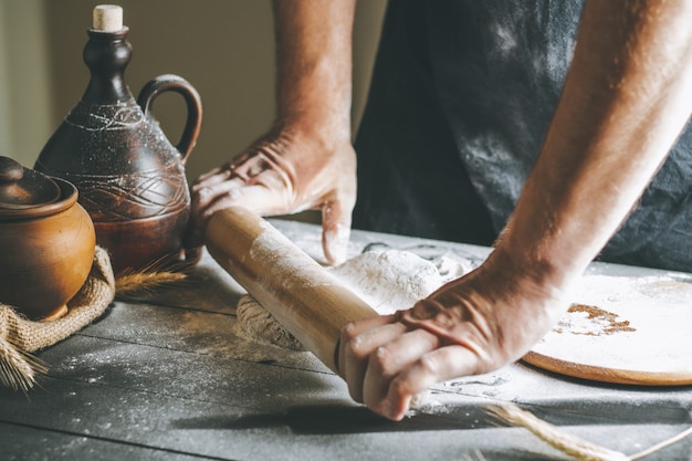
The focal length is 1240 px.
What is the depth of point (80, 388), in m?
1.047
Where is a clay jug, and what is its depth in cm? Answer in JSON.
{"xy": [125, 154], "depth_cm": 120.0}
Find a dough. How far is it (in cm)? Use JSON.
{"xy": [369, 284], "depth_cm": 117.6}
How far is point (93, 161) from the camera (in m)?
1.191
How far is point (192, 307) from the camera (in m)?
1.202
